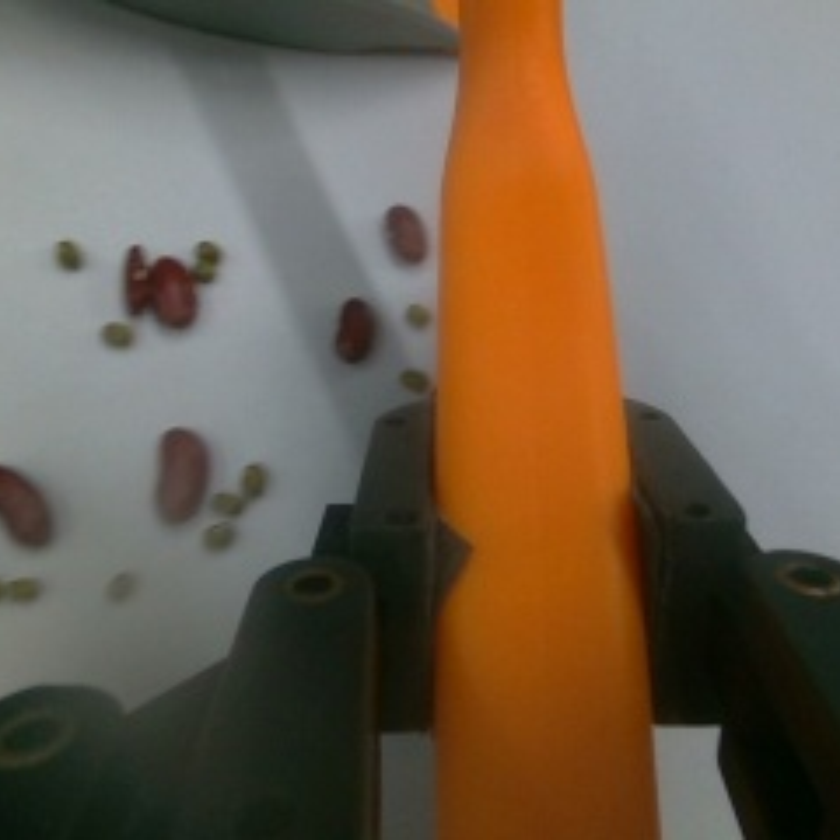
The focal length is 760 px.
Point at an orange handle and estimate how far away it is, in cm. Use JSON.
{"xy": [540, 652], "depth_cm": 7.4}
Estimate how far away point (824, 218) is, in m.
0.214
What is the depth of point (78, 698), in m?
0.060
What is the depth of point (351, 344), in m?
0.156
